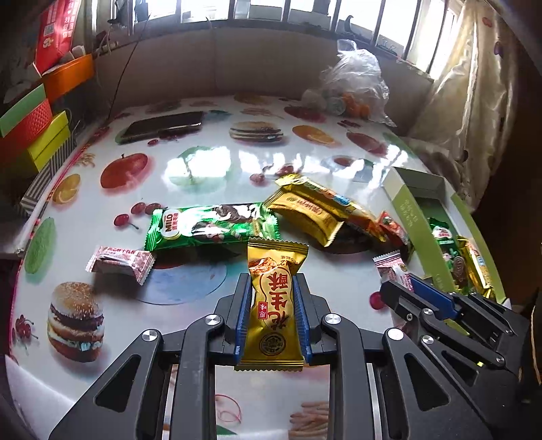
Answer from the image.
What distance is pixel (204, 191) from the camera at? 0.232 meters from the camera.
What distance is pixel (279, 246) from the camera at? 0.130 meters from the camera.
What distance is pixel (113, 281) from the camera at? 0.152 meters from the camera.
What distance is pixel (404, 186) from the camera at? 0.227 meters from the camera.
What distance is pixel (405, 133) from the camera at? 0.608 meters from the camera.
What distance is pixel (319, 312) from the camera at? 0.085 meters from the camera.
